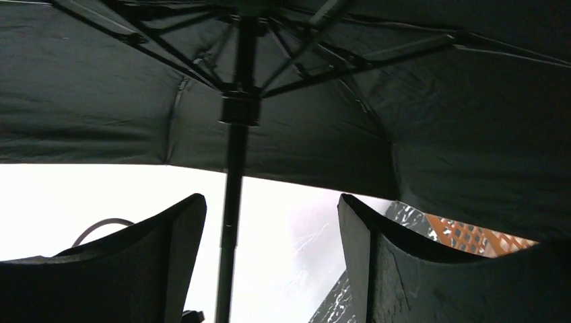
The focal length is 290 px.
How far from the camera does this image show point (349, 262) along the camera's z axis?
12.4cm

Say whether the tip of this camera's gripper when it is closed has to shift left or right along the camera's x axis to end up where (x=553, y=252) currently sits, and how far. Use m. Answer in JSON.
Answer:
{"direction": "right", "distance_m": 0.040}

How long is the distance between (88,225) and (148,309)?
32.63 inches

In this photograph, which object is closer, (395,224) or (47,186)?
(395,224)

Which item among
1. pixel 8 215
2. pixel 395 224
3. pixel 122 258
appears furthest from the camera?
pixel 8 215

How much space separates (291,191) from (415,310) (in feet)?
2.81

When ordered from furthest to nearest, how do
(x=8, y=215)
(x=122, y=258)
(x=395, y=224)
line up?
(x=8, y=215) → (x=395, y=224) → (x=122, y=258)

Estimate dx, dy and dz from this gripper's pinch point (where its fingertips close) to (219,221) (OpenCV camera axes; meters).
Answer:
(-0.187, 0.150, 0.704)

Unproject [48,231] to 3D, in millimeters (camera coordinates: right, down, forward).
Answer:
(-601, 170, 729)

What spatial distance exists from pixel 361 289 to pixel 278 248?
31.99 inches

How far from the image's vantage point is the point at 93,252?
0.07 metres

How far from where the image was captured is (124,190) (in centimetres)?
79.1

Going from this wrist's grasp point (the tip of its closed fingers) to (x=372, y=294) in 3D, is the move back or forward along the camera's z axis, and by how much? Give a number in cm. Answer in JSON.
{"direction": "back", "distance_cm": 5.5}

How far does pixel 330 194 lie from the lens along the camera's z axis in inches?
37.52

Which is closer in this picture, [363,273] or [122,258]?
[122,258]

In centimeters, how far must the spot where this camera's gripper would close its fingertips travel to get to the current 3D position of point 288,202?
77.1

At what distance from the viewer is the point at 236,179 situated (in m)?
0.16

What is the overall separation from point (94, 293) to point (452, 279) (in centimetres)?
7.1

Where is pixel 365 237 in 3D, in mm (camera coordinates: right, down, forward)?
(27, 25, 99)

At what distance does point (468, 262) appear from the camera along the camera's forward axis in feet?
0.15

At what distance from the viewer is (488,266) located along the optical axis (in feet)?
0.15

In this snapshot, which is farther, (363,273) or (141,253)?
(363,273)

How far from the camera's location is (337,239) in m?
0.94

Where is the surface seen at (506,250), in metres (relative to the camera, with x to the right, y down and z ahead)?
(0.307, 0.120, 0.401)

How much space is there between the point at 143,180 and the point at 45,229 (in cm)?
25.4

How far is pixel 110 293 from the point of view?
2.62 inches
